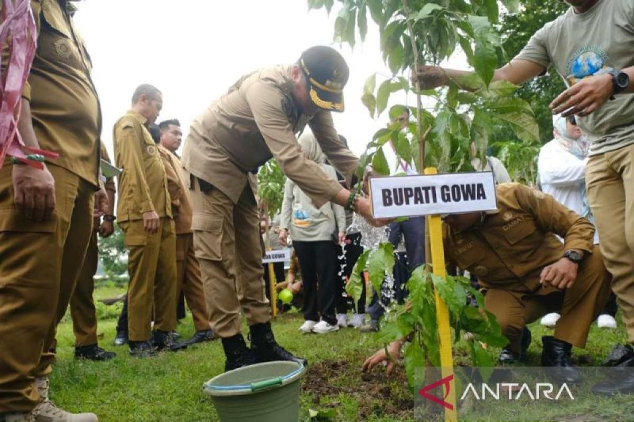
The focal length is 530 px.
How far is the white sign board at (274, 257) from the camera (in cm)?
643.8
